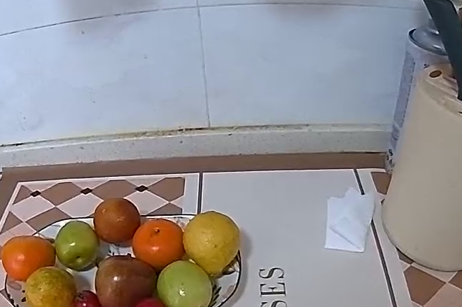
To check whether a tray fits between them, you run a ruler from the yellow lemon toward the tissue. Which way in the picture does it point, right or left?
right
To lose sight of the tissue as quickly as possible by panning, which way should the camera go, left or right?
left
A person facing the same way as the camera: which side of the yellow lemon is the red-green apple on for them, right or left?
left
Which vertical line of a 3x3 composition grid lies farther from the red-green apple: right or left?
right
